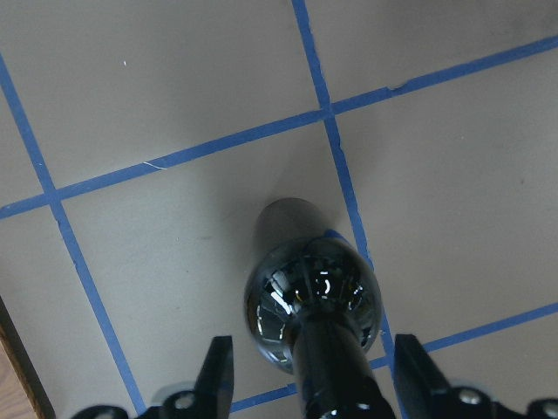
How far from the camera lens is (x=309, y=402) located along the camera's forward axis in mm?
133

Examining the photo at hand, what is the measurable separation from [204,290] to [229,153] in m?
0.124

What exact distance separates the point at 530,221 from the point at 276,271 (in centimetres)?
28.3

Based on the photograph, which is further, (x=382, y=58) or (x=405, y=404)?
(x=382, y=58)

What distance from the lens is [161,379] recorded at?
37.5cm

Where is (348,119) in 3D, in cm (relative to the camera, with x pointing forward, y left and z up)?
(34.0, -5.6, 7.7)

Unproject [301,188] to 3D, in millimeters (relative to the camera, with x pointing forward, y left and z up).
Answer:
(349, -17, 19)

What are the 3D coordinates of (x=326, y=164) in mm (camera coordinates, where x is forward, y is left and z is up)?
(346, -39, 40)

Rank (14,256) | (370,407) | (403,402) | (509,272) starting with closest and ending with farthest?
(370,407) → (403,402) → (14,256) → (509,272)

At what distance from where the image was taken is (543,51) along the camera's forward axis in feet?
1.112

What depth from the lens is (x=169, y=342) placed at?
1.211 feet

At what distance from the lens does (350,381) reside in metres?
0.136

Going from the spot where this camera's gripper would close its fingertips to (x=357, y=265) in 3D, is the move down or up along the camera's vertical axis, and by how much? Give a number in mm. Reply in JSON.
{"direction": "up", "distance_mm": 30}

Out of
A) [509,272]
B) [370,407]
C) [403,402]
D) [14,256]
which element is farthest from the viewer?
[509,272]

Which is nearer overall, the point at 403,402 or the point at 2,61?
the point at 403,402

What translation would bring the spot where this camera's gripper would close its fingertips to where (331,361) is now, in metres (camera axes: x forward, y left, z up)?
(-0.013, -0.006, 0.003)

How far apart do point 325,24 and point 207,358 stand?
28.3cm

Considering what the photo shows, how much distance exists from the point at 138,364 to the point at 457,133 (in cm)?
35.2

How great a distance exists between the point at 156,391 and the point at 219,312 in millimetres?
99

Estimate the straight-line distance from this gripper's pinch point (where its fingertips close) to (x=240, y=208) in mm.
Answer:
204

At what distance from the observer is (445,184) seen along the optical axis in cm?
35.6

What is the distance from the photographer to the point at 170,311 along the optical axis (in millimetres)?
363

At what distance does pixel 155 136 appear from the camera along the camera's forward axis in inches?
13.17

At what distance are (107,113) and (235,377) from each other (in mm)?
260

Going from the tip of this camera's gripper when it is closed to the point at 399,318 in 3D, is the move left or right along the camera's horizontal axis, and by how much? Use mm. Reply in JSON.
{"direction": "right", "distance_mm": 98}

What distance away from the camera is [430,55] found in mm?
334
